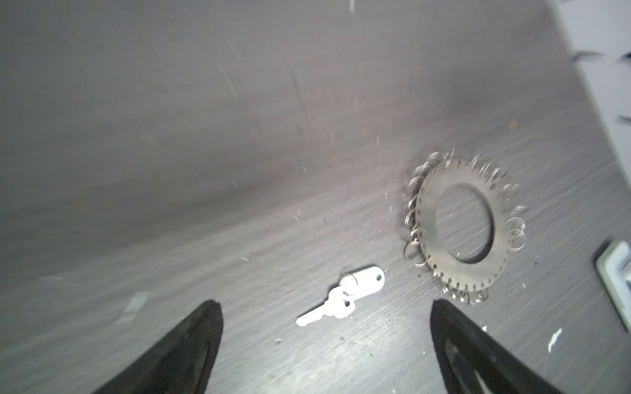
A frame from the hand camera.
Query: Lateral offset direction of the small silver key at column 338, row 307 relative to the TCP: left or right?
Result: right
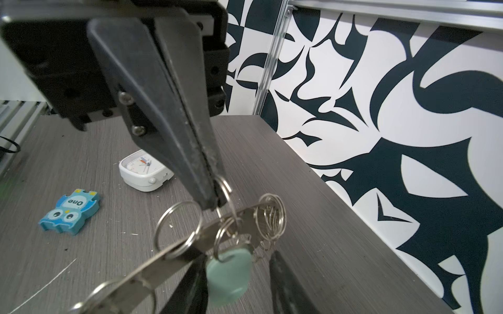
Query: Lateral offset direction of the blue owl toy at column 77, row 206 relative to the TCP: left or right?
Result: left
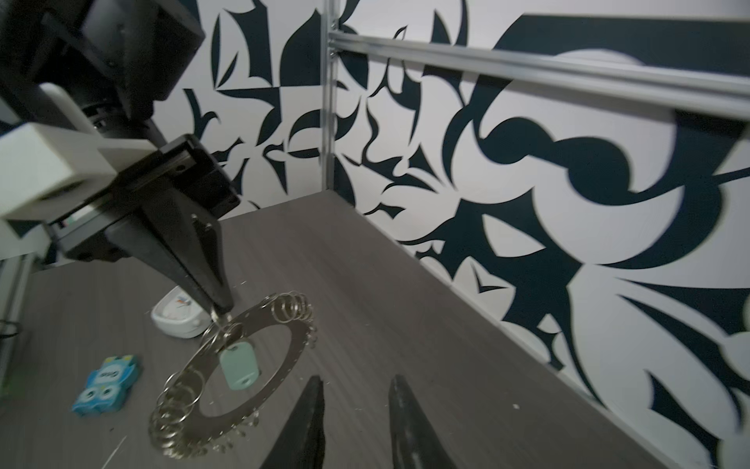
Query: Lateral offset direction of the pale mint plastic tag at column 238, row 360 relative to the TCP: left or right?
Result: left
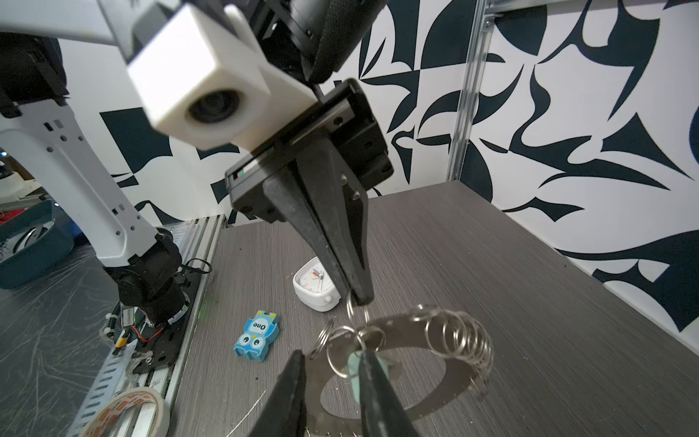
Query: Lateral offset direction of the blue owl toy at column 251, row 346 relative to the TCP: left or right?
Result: left
